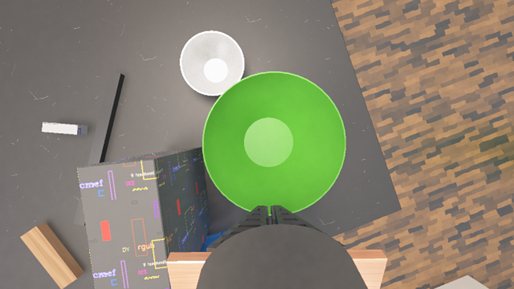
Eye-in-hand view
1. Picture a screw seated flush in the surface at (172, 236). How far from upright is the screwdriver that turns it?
90 deg
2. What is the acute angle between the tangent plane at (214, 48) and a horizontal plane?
46 deg
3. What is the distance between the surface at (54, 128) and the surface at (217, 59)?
0.298 m
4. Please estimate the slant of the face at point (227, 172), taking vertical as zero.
30 deg
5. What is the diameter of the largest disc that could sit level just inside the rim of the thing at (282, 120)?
0.202 m
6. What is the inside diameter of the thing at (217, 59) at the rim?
0.099 m
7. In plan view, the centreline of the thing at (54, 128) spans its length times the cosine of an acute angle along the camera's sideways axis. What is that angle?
5 deg
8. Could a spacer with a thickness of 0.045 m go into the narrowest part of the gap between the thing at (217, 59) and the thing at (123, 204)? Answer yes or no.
Yes
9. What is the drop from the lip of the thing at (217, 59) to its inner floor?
0.037 m
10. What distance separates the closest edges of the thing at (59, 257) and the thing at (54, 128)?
0.166 m
